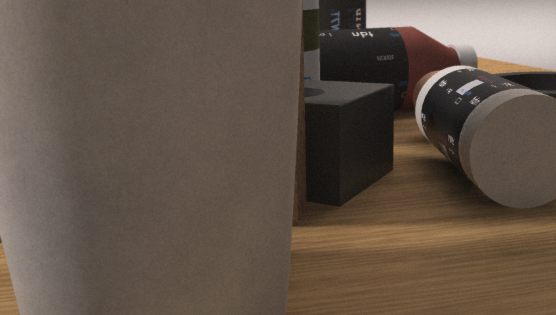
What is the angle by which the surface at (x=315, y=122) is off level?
90 deg
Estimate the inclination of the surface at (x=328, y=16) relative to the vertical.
0 deg
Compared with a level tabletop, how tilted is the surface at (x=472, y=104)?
45 deg
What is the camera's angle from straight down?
75 deg
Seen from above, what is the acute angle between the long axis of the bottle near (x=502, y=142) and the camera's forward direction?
0 deg
